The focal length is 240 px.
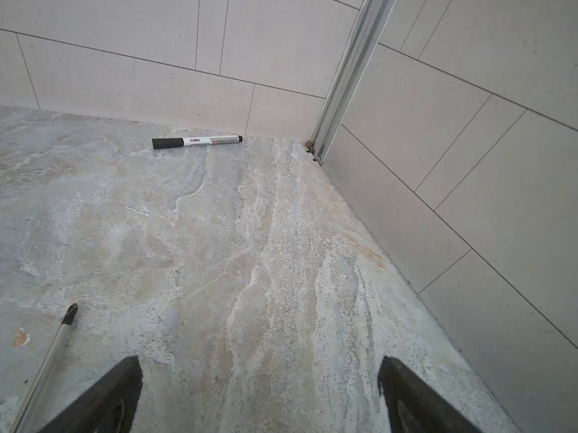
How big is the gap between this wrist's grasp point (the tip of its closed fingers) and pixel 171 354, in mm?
100

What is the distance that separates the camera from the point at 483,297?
288 millimetres

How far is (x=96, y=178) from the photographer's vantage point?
250mm

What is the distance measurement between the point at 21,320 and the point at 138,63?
353 mm

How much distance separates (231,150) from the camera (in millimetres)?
388

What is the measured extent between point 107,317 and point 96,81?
1.157ft

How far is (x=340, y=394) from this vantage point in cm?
17.5

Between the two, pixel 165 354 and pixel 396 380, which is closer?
pixel 396 380

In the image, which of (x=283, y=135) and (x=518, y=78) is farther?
(x=283, y=135)

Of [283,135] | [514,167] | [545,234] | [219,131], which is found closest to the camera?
[545,234]

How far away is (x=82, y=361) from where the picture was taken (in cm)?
13.4

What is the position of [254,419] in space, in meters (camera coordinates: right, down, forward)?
(-0.022, 0.120, 0.145)

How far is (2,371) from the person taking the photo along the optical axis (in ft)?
0.382

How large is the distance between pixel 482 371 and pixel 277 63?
0.482 m

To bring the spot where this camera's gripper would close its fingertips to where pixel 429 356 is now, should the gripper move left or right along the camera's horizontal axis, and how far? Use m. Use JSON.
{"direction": "right", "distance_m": 0.136}

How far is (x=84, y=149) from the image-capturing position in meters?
0.278

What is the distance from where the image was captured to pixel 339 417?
16.4 centimetres

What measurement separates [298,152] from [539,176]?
302 mm

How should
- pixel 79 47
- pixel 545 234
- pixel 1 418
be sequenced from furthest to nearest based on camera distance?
1. pixel 79 47
2. pixel 545 234
3. pixel 1 418

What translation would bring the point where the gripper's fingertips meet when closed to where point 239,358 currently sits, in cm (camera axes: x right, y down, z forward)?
(-2.4, 4.1, 7.8)

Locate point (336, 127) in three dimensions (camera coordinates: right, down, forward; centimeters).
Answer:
(9.0, -16.3, 50.6)

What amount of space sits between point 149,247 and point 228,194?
0.389 ft

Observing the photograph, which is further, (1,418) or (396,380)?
(1,418)

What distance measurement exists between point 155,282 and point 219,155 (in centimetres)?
22.7

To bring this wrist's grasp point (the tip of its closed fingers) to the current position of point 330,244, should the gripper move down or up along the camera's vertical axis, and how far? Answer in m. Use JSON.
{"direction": "up", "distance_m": 0.023}

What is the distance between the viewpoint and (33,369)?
0.122 metres

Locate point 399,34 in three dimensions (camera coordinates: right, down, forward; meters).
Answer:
(0.159, -0.251, 0.396)
